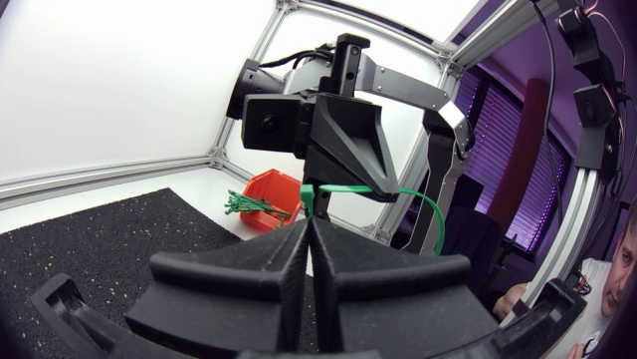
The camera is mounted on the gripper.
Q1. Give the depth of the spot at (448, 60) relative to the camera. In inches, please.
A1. ~25.6 inches

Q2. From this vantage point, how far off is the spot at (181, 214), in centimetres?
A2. ~44.9 centimetres

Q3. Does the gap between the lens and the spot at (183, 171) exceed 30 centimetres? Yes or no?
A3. yes

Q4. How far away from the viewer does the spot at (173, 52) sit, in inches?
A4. ~18.7 inches

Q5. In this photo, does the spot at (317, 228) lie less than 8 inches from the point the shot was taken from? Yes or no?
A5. yes

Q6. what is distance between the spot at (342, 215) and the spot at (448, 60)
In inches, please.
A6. ~28.1 inches

